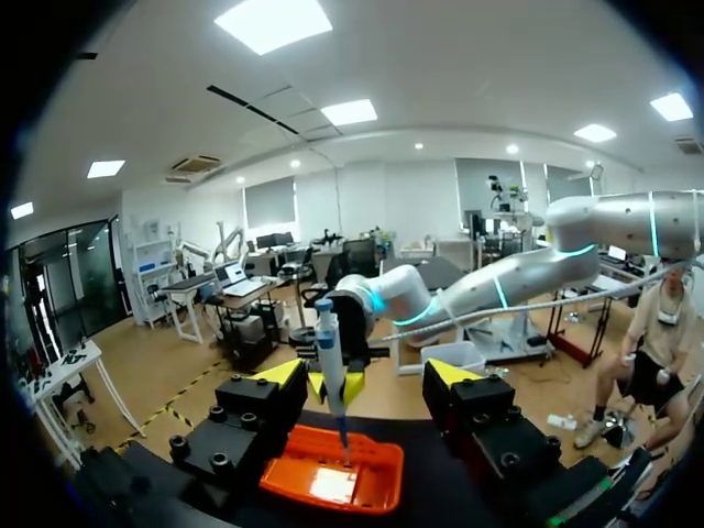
How far into the scene is the spot at x=393, y=449, counting from the camera? Round it. Spell it out.

Thirty-five centimetres.

How far into the scene is the spot at x=215, y=198, counting from the camera? Round it. Spell it out.

Four hundred sixty-nine centimetres.

How far into the scene is the spot at x=253, y=355, counting from the camera? Round it. Spell it out.

Two hundred fifteen centimetres.

